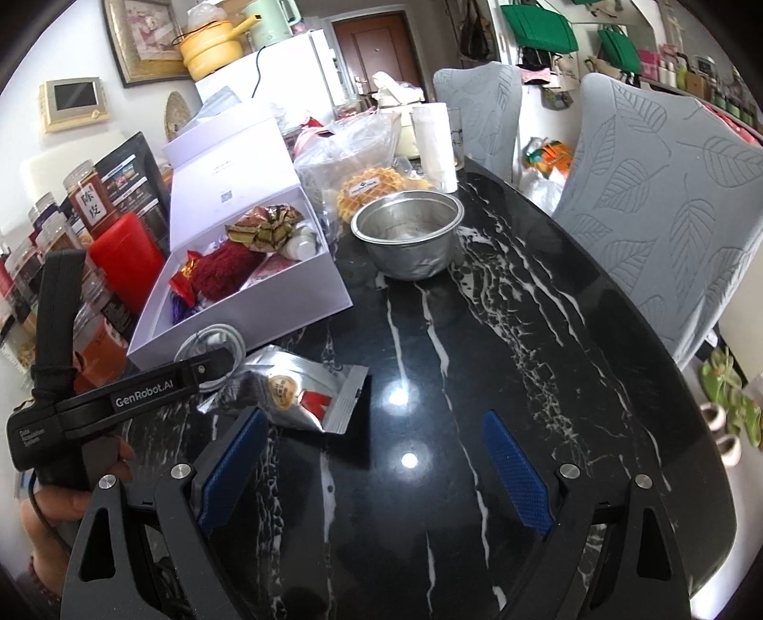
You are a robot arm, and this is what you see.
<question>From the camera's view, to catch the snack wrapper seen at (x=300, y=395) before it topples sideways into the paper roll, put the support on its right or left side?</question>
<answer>right</answer>
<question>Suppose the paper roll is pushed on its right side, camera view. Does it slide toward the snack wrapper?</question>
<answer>yes</answer>
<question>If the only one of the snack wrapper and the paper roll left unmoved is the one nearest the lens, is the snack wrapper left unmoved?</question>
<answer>yes</answer>
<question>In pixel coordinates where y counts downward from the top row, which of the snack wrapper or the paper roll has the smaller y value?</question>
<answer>the paper roll</answer>
